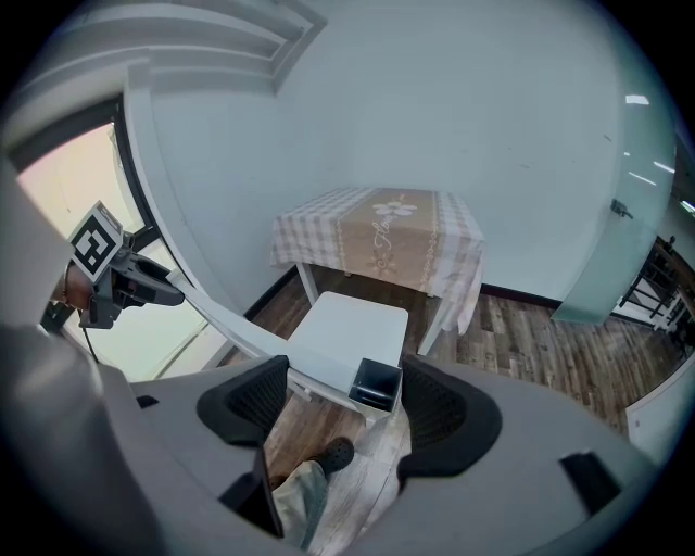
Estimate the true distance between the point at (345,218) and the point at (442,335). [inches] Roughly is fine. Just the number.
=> 37
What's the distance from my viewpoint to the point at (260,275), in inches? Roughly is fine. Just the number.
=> 46
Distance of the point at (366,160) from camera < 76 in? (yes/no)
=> yes
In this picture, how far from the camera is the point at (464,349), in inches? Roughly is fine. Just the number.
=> 33
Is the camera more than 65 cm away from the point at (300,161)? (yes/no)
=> yes
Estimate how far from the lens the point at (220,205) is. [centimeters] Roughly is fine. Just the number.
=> 78
